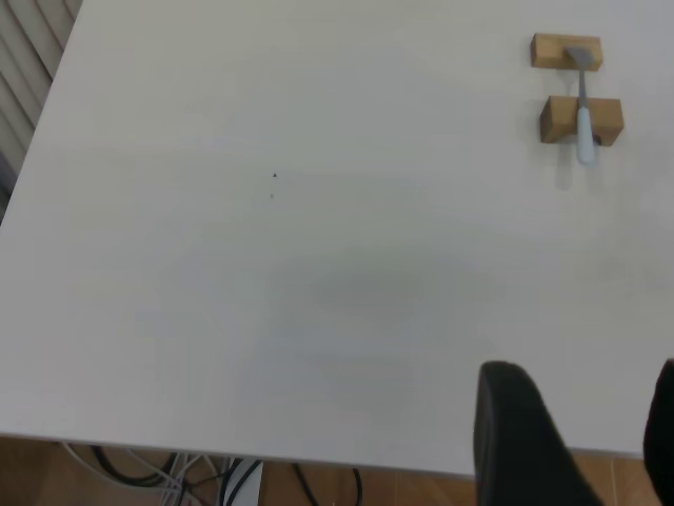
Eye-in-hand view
Operator: Estimate the real-world distance between the spot at pixel (370,166) and the spot at pixel (523,195). Report lengths in inches. Just the number.
Robot: 5
Operator: For this image, determine the depth of the spot at pixel (370,166). Report lengths in inches. Just the number.
Robot: 22
Operator: distance camera the spoon at (581,127)
Report lengths in inches. Just the number.
Robot: 21
Operator: Tell me whether the spot at pixel (193,488) is closer to the camera than the spot at pixel (138,159).
Robot: No.
Operator: Give me the depth of the spot at pixel (457,286). Report lengths in inches. Just the number.
Robot: 20
Operator: If I'm looking through this camera, how far away is the spot at pixel (534,250)? Report lengths in inches. Just the number.
Robot: 21
Operator: Depth reading at the spot at pixel (284,249)? Report lengths in inches. Just the number.
Robot: 21
